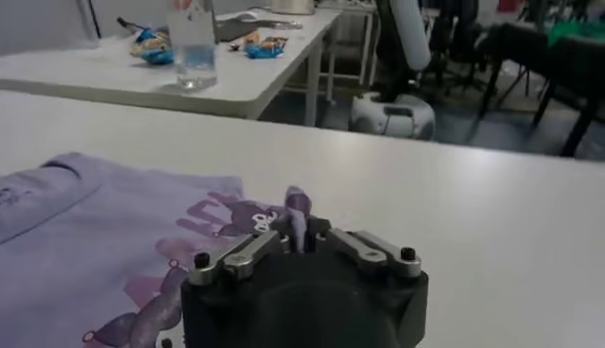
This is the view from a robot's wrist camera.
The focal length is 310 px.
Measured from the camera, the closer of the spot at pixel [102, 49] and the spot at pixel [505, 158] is the spot at pixel [505, 158].
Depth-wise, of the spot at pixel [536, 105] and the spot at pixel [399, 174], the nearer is the spot at pixel [399, 174].
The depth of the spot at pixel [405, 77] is 2039mm.
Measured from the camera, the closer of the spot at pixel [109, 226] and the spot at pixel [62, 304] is the spot at pixel [62, 304].
